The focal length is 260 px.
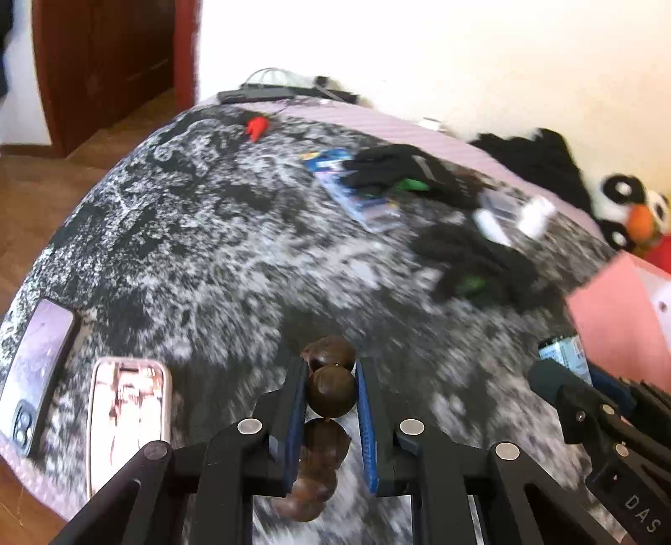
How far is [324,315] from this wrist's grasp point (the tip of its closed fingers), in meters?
0.13

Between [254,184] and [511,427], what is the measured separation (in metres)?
0.41

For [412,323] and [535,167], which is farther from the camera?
[535,167]

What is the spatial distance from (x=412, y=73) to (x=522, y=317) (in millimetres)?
593

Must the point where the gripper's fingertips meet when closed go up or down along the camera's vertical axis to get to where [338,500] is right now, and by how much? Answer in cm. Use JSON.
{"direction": "down", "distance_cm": 12.8}

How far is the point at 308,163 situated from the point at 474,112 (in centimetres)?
50.6

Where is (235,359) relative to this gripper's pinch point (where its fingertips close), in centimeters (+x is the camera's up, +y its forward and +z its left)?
(-2.9, 8.4, 7.6)

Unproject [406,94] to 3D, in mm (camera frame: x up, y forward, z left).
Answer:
(465, 579, -187)

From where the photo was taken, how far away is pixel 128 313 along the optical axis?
21.2 centimetres

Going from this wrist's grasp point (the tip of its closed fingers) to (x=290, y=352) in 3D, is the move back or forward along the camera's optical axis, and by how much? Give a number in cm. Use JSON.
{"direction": "forward", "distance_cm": 9.8}

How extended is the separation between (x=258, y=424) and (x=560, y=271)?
1.634 feet

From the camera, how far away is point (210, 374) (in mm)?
202

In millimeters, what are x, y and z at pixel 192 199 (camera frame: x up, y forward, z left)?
(100, 309, 169)

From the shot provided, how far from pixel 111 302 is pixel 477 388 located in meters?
0.37

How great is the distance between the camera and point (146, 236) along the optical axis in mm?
264

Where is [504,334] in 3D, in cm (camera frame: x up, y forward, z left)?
(-6.4, 28.9, -20.7)

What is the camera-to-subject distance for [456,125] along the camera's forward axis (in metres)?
0.61

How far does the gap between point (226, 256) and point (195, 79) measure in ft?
2.36

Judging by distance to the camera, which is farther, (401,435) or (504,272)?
(504,272)

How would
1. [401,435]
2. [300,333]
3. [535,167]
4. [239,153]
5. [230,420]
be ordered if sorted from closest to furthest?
[401,435], [230,420], [300,333], [239,153], [535,167]

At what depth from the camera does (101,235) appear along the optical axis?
0.25 metres

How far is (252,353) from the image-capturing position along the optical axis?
221 millimetres

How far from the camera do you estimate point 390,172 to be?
1.185 feet

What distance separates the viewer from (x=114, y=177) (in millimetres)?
311

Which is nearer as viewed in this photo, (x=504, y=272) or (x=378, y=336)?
(x=378, y=336)

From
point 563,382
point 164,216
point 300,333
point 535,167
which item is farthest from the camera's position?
point 535,167

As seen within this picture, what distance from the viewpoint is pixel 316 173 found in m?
0.38
